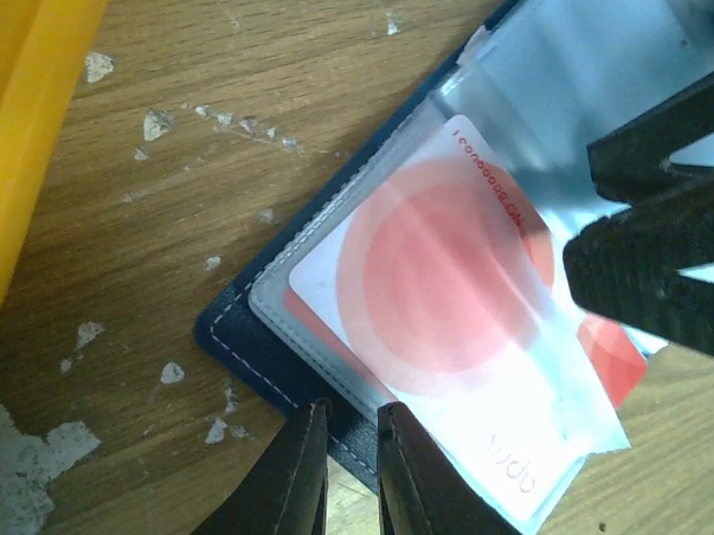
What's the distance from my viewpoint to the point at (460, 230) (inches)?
4.2in
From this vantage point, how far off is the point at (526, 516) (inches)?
4.6in
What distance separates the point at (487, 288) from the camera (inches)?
4.3in
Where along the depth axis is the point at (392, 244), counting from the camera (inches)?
4.1in
